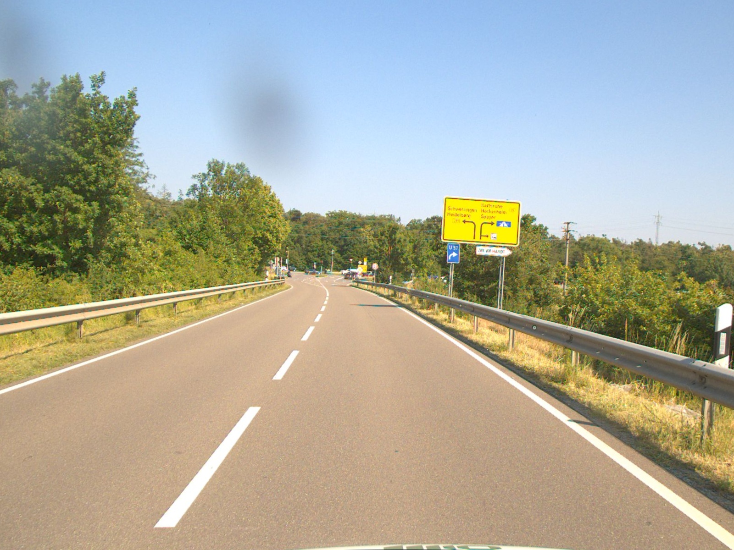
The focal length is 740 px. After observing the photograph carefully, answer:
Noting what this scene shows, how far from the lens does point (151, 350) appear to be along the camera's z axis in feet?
46.6

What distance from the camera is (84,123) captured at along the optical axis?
2293cm

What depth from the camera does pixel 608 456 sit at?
6.16m

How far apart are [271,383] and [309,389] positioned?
785mm

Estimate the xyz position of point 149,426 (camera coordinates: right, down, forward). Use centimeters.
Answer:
(-211, 141, 734)

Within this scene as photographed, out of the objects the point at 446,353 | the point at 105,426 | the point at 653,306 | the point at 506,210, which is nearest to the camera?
the point at 105,426

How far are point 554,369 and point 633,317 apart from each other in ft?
30.6

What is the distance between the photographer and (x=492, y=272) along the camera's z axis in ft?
127

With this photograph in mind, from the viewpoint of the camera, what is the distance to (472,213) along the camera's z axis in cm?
3000

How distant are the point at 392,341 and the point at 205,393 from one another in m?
7.38

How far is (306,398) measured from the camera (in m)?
8.89

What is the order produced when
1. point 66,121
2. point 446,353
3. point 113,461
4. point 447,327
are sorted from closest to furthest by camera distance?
point 113,461, point 446,353, point 447,327, point 66,121

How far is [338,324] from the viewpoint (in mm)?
21172

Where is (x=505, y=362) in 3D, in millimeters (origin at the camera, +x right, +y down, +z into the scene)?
(2359, 1421, 12495)

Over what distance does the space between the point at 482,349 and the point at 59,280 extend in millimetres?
14049

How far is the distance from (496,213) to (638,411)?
73.8 feet

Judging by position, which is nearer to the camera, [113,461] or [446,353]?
[113,461]

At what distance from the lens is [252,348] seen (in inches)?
577

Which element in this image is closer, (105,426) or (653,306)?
(105,426)

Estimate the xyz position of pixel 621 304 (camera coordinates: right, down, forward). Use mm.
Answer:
(6617, 720, 18989)

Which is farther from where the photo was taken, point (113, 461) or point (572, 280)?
point (572, 280)

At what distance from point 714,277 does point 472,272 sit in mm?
22255

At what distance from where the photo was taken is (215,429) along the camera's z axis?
7195 millimetres
